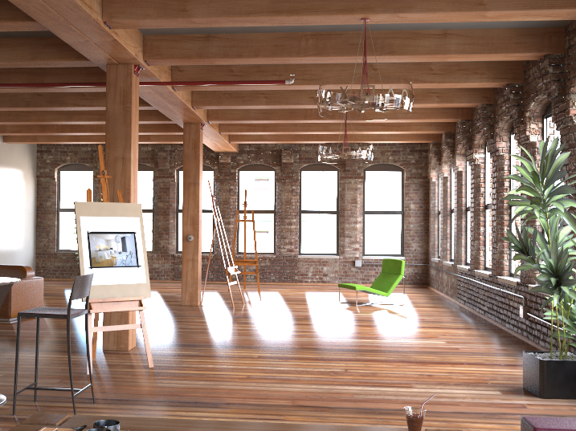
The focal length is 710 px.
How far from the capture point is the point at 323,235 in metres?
16.8

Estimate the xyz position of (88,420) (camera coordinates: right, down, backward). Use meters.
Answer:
(-0.80, 0.83, -2.82)

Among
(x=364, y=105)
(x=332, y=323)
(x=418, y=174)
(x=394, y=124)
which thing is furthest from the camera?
(x=418, y=174)

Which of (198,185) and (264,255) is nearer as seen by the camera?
(198,185)

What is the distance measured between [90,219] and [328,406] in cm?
288

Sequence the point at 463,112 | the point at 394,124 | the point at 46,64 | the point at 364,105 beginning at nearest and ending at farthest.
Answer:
the point at 364,105 < the point at 46,64 < the point at 463,112 < the point at 394,124

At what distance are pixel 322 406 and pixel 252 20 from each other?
3.26m

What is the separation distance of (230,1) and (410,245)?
11.3 metres

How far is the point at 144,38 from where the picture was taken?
755 cm

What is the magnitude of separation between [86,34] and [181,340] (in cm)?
369

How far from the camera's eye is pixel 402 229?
54.9ft

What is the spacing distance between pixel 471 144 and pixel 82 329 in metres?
6.77

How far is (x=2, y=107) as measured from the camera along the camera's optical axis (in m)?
10.6

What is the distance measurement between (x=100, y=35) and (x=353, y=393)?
3871mm

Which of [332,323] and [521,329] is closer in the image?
[521,329]

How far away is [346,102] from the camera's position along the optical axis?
5758 millimetres

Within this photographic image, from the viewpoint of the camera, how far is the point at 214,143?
48.5ft

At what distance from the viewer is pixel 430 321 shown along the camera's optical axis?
34.3 feet

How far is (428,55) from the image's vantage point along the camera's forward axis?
7438 millimetres

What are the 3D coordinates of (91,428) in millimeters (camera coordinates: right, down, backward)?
(-765, 828, -2725)

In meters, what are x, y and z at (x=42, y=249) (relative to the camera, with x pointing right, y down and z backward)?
(-5.95, 0.82, -16.95)

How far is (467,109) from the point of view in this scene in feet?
38.6

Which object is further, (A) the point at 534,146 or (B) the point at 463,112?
(B) the point at 463,112
